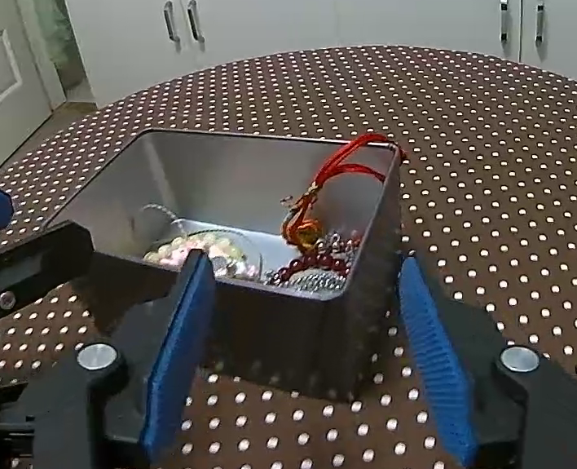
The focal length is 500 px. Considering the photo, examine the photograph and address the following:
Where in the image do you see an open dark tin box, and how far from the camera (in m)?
(307,339), 0.174 m

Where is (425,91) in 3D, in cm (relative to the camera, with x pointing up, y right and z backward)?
(11.4, 11.2, -38.8)

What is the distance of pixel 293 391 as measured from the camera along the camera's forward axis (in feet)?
0.675

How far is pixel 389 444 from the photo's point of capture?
18.2cm

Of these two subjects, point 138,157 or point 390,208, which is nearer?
point 390,208

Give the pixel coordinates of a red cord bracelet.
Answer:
(347,161)

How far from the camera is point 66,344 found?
24.3 cm

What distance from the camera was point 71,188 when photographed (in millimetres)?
358

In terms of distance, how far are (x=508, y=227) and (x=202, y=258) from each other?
0.655 feet

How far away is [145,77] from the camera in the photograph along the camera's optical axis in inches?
48.20

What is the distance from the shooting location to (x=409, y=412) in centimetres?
19.1

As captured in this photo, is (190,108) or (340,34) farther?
(340,34)

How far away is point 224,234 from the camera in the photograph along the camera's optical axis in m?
0.292

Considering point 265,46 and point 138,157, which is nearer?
point 138,157

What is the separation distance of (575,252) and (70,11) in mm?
1338

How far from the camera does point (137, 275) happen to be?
189 mm

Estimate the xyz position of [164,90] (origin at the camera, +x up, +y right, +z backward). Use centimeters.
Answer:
(13.7, -12.2, -46.7)

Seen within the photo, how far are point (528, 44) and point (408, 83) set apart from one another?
0.601 metres

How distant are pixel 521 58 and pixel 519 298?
810mm
